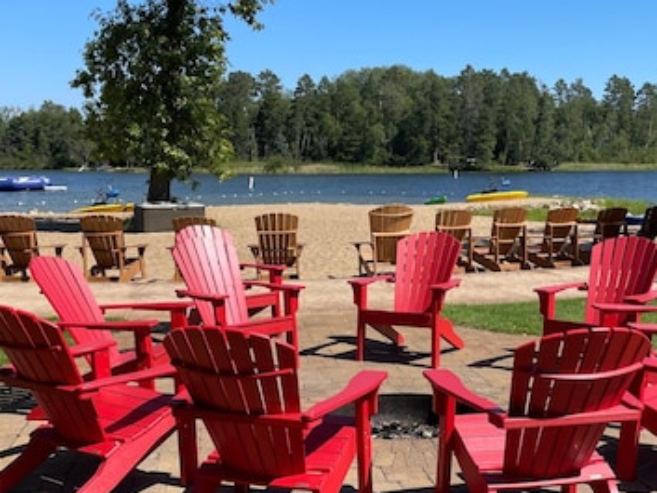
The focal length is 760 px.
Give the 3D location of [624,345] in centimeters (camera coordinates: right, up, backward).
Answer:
(115, -38, -286)

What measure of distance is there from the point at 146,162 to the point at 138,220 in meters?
1.57

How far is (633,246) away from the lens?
214 inches

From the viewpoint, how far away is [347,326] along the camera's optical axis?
785 centimetres

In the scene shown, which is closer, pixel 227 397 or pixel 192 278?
pixel 227 397

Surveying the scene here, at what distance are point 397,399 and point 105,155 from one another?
17.0 m

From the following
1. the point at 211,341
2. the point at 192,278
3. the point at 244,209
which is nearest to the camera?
the point at 211,341

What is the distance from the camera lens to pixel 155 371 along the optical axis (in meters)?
3.87

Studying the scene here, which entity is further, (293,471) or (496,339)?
(496,339)

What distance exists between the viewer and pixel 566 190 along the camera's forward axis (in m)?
60.6

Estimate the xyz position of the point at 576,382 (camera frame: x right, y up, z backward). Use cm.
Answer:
(95, -52, -282)

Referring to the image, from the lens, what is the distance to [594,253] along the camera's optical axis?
544 centimetres

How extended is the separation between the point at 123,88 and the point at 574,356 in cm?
1858

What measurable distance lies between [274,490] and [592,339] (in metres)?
1.87

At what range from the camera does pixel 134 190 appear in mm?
68384

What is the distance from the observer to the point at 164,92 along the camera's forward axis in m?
20.0

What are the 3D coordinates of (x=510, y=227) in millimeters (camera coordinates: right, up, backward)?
(2858, 289, -11748)

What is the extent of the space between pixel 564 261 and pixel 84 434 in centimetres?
1045

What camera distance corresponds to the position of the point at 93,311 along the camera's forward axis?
4767 millimetres

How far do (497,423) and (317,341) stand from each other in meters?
4.34

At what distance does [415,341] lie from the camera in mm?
7147

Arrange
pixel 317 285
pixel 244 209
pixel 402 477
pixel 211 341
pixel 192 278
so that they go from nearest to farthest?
pixel 211 341, pixel 402 477, pixel 192 278, pixel 317 285, pixel 244 209

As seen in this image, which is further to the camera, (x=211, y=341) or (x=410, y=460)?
(x=410, y=460)
